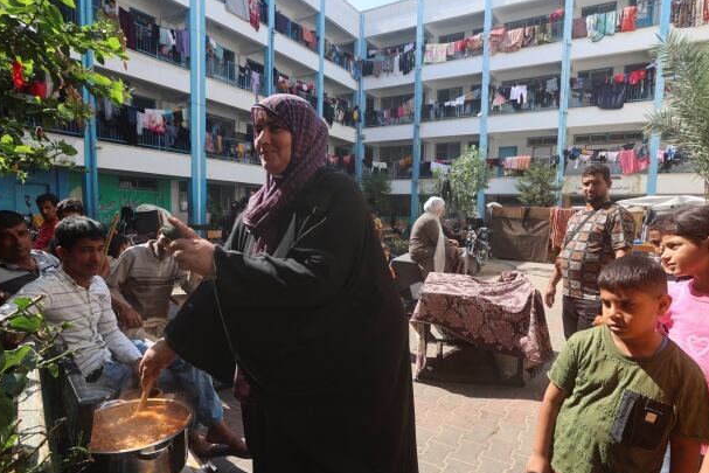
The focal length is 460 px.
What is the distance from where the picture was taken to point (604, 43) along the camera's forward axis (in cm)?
2042

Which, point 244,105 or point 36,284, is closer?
point 36,284

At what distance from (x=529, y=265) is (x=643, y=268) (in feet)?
50.8

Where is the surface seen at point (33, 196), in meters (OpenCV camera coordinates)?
(-9.73, -1.17, 14.50)

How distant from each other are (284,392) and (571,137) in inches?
937

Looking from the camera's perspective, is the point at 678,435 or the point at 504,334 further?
the point at 504,334

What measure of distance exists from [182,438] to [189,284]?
2.66 metres

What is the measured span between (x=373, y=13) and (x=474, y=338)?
91.2 feet

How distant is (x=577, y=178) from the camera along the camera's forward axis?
69.4 feet

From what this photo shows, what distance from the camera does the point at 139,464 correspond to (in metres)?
1.97

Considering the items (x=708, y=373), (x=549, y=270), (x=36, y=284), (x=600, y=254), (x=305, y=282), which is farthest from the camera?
(x=549, y=270)

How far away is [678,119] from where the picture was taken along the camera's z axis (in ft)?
28.3

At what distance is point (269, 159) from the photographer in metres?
1.81

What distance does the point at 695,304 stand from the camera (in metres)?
1.97

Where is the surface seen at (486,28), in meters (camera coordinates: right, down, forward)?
(6.69, -10.45, 23.85)

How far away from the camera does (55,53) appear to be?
5.11 feet

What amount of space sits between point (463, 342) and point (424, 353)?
0.45m

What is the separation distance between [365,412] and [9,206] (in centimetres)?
1595

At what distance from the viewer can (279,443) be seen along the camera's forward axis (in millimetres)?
1670

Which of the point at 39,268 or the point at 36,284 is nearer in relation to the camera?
the point at 36,284

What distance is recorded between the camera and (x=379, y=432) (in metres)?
1.74

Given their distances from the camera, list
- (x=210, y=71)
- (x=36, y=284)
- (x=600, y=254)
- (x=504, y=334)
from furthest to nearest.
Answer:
(x=210, y=71), (x=504, y=334), (x=600, y=254), (x=36, y=284)

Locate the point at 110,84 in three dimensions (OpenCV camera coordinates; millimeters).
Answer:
(-910, -563, 1799)
